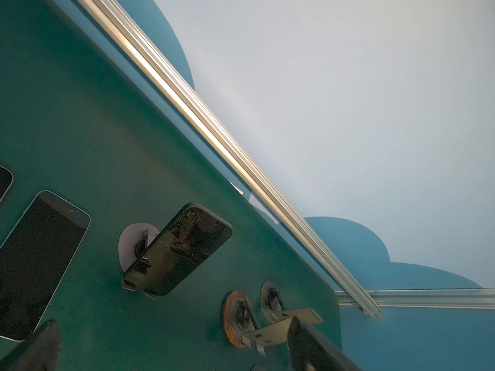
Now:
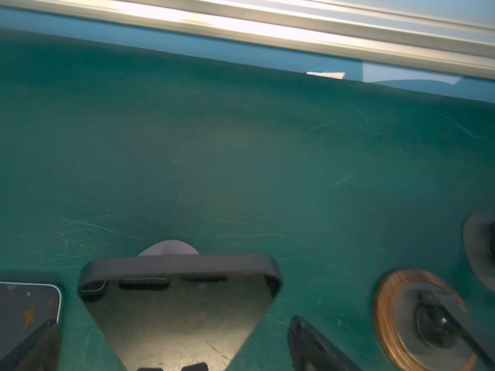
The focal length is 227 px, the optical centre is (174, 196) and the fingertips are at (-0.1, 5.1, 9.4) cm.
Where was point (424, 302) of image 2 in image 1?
[243, 306]
